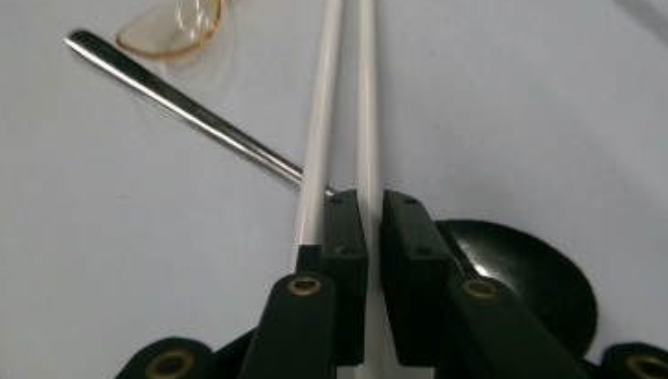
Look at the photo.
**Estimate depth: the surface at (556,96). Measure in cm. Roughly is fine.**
~13 centimetres.

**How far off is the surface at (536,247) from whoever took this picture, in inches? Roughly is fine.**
~4 inches.

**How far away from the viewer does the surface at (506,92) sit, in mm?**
~129 millimetres.

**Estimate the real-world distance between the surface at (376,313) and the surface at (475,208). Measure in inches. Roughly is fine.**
~2 inches.

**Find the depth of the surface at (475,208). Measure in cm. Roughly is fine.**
~12 centimetres.

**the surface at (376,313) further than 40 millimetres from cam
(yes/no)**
Yes.

